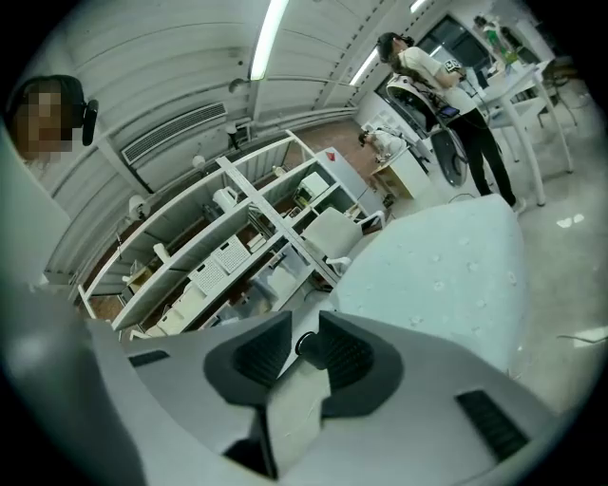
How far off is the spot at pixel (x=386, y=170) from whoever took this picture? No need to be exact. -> 219 centimeters.
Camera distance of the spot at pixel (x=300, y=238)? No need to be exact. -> 132 centimeters.
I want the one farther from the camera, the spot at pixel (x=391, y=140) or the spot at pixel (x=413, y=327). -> The spot at pixel (x=391, y=140).
